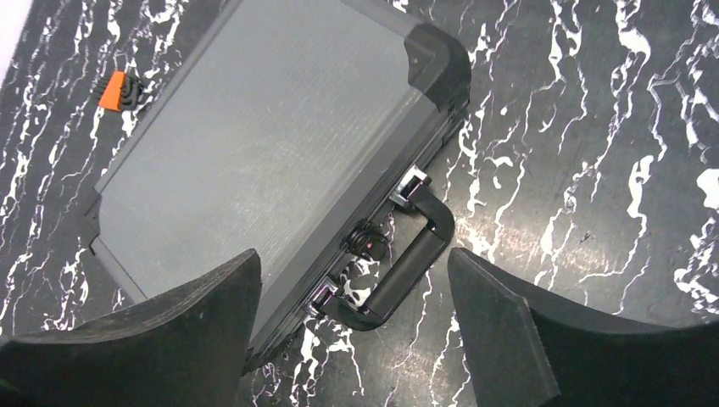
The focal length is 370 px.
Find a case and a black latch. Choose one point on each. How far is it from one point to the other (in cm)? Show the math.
Case: at (305, 114), depth ~ 27.7 cm
Black latch: at (368, 243), depth ~ 31.3 cm
Gap across the image ~ 11.2 cm
Depth gap = 31.3 - 27.7 = 3.6 cm
Distance = sqrt(gap across the image**2 + depth gap**2) = sqrt(11.2**2 + 3.6**2) = 11.8 cm
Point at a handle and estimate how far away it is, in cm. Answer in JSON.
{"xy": [365, 318], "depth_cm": 32.3}
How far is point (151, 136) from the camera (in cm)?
31.7
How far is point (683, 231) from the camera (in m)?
0.288
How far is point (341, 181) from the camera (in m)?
0.261
